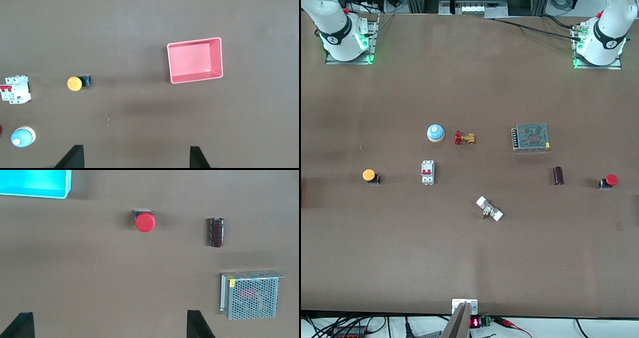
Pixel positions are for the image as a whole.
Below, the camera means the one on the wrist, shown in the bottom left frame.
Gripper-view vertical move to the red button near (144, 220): up
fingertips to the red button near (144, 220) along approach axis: 34cm
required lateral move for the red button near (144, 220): right
